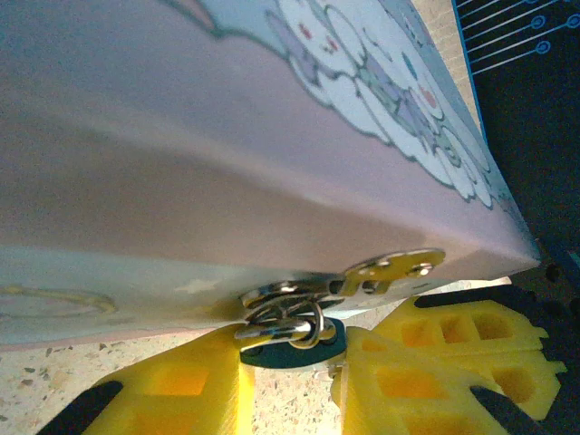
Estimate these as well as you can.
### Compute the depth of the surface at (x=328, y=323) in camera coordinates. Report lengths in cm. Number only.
8.2

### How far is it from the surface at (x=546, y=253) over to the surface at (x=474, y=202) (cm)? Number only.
7.9

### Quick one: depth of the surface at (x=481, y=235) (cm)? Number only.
7.6

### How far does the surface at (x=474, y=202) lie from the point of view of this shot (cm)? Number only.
8.2

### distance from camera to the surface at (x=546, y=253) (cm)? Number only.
13.4

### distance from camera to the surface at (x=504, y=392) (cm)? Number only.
10.5

